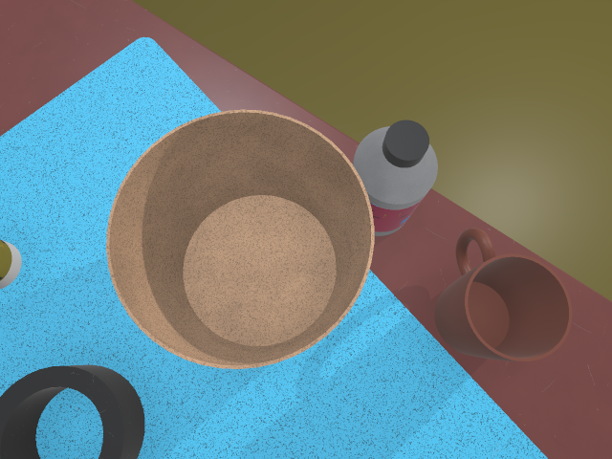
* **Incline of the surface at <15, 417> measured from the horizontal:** 89 deg
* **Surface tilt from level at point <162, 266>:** 81 deg
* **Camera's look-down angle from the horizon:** 75 deg
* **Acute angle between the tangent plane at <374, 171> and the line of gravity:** 35 deg
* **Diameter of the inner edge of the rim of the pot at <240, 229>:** 6.6 inches
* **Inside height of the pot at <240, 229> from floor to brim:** 5.2 inches
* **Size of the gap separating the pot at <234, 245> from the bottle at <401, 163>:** 0.4 inches
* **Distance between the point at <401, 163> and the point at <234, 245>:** 7.3 inches
